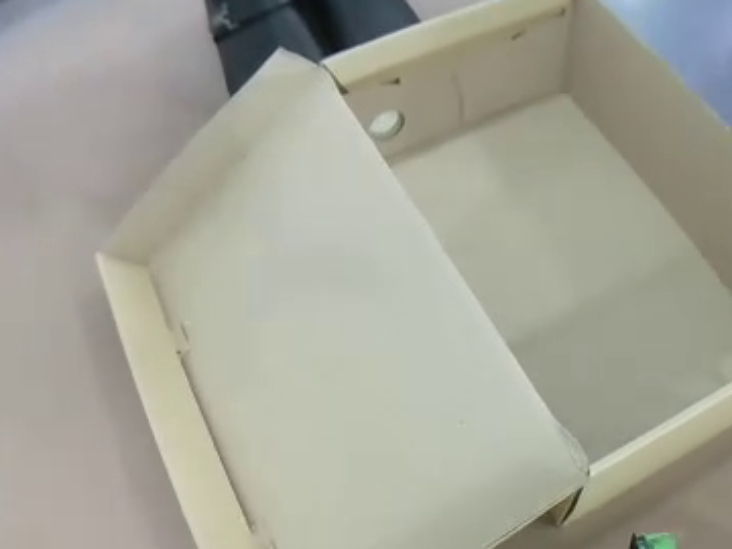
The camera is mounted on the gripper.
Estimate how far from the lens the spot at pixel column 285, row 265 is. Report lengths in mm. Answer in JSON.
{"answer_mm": 470}
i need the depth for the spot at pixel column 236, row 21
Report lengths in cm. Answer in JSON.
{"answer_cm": 61.4}
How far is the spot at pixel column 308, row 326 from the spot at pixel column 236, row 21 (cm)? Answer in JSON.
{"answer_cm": 31.4}
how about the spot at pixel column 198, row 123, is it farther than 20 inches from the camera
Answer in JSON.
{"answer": true}
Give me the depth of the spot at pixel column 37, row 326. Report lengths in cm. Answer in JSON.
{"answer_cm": 56.4}
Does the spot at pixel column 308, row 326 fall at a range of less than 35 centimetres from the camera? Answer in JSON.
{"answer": false}
